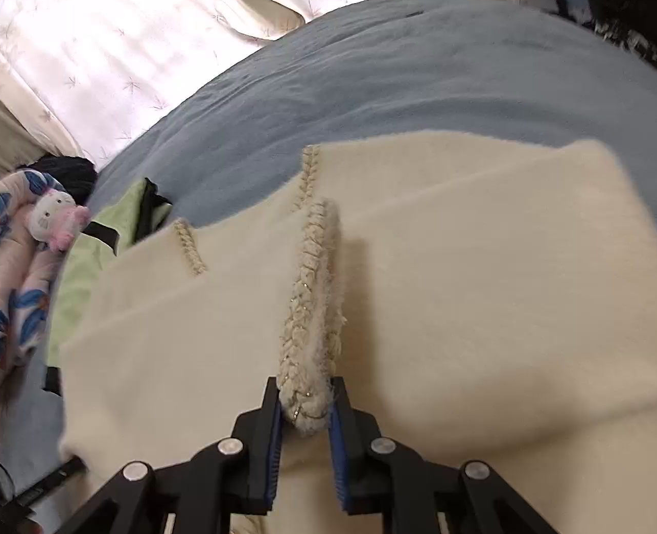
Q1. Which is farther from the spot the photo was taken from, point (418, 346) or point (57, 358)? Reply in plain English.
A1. Probably point (57, 358).

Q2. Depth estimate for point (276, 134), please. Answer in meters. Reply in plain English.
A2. I'd say 0.381 m.

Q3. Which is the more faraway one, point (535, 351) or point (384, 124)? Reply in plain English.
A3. Farther: point (384, 124)

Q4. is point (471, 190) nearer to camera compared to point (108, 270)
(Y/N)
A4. Y

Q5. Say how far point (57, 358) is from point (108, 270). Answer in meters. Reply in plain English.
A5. About 0.181 m apart.

